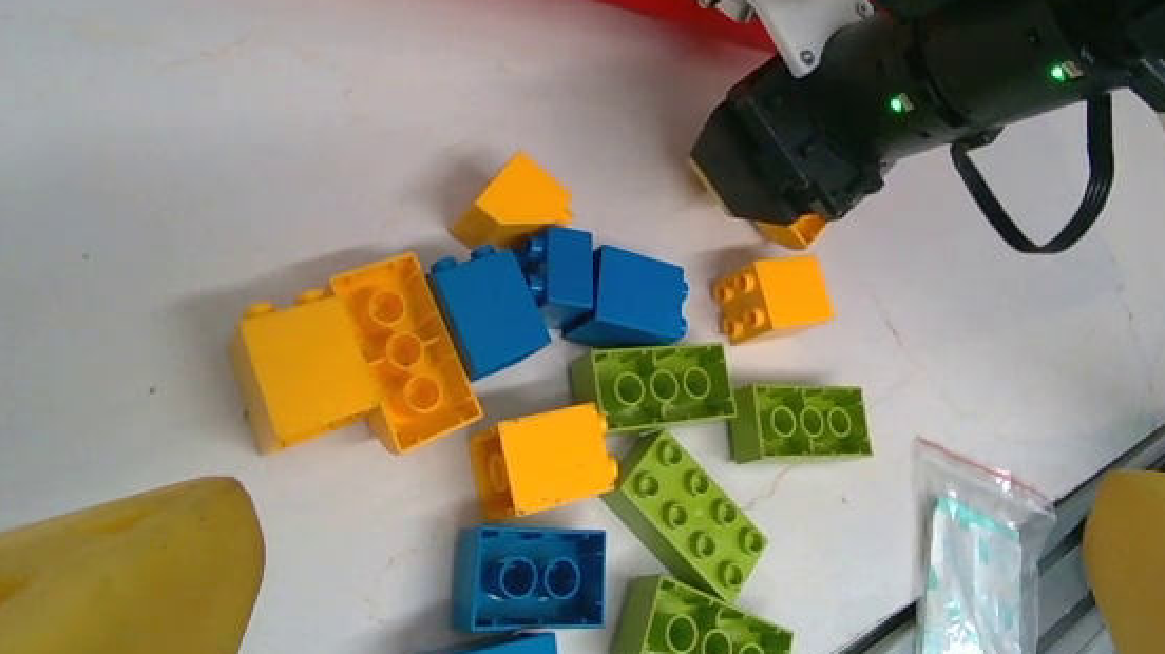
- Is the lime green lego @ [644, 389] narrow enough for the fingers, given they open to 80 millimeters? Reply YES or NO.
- YES
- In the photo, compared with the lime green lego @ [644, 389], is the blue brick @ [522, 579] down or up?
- down
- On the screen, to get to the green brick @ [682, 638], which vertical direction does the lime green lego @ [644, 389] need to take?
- down
